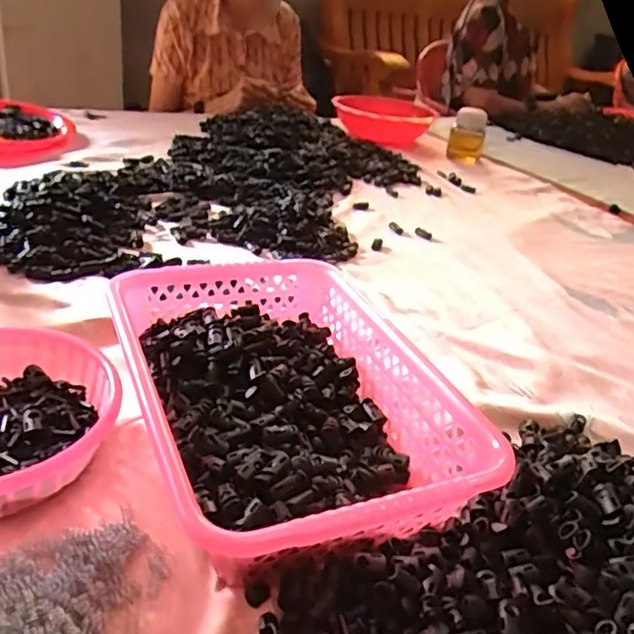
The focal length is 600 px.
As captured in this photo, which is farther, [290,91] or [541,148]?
[541,148]

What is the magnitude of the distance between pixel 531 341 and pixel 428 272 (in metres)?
0.179

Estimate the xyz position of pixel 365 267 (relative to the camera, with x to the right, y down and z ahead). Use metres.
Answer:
(0.064, -0.065, 0.785)

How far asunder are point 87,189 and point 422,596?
2.102 feet

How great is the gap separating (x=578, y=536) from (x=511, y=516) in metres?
0.045

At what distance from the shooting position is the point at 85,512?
39.1 cm

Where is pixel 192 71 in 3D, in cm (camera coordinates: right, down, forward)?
(-30.8, -60.7, 148.4)

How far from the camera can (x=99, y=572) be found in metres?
0.347

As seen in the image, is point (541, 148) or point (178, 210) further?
point (541, 148)

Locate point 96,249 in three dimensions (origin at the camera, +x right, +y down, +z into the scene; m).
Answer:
(-0.248, -0.076, 0.676)

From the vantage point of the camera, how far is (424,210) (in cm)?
101.3

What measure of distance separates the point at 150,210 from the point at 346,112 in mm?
638

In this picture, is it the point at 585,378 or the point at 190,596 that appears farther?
the point at 585,378

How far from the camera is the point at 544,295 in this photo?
2.519 ft

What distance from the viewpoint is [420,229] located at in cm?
90.2

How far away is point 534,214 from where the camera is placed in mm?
1069

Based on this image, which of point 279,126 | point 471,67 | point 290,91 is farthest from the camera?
point 471,67

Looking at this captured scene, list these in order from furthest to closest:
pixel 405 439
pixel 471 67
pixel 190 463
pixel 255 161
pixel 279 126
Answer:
pixel 471 67, pixel 279 126, pixel 255 161, pixel 405 439, pixel 190 463

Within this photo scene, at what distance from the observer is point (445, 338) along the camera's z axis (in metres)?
0.651

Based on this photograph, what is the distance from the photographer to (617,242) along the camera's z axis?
998 millimetres

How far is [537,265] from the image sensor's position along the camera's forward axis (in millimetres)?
861

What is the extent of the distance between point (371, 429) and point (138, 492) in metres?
0.180

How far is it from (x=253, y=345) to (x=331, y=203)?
0.517m
